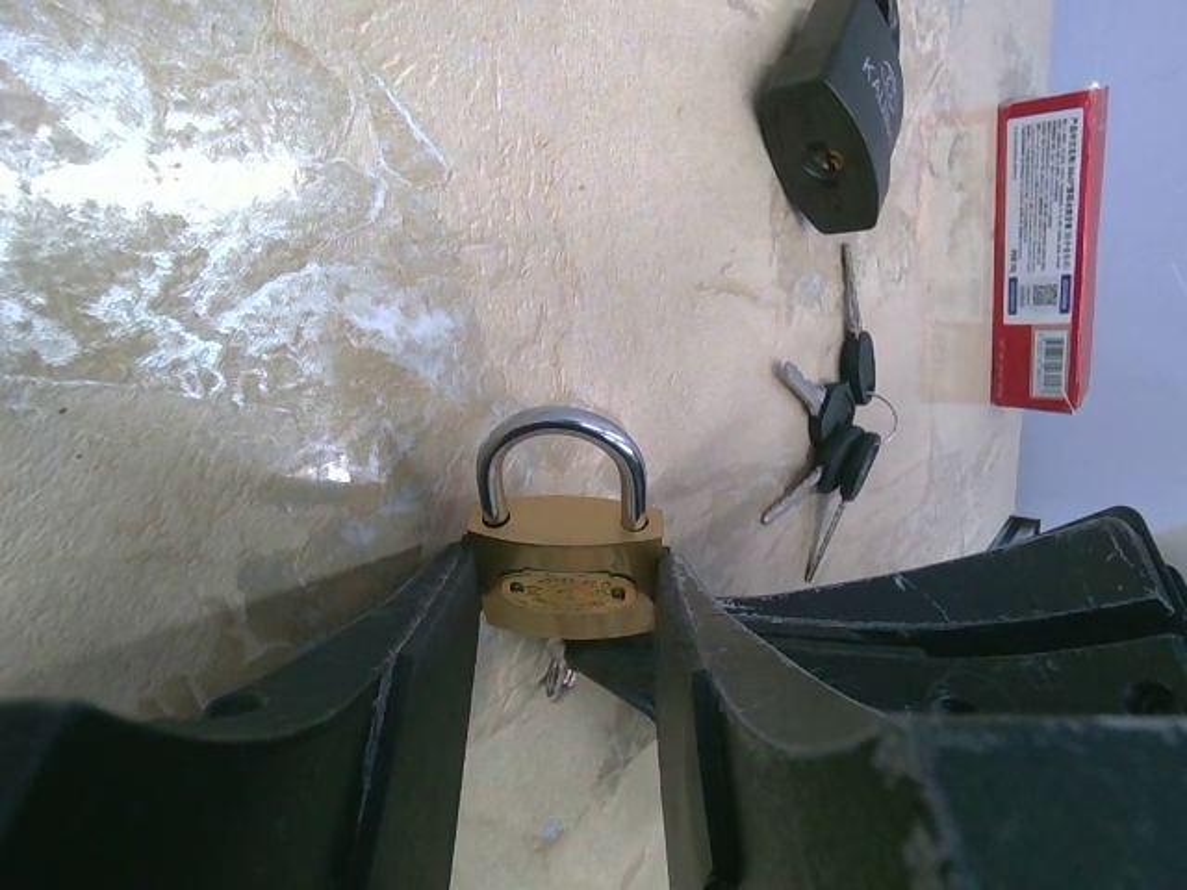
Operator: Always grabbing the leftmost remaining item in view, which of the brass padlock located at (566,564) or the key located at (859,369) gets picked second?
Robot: the key
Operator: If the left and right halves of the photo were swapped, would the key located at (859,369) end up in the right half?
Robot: no
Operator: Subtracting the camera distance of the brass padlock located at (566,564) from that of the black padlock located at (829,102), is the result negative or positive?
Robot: positive
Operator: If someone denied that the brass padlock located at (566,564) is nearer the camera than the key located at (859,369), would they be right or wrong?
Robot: wrong
